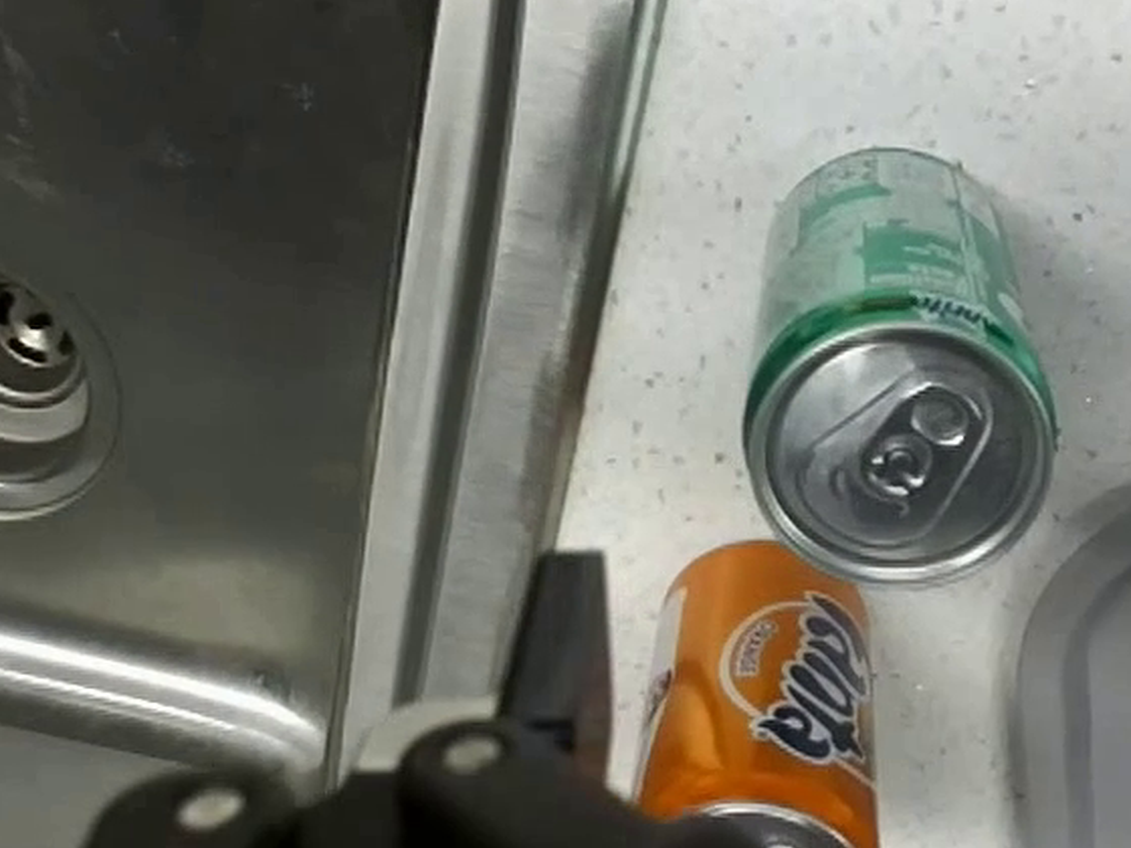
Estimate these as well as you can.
(1) In pixel coordinates with the origin at the top-left and y increasing downward, which has the larger y value: the orange can near column 756, row 701 or the green can near column 899, row 408?
Solution: the orange can
(2) To move the orange can near column 756, row 701 to the centre of the picture, should it be slid right or left?
Solution: left
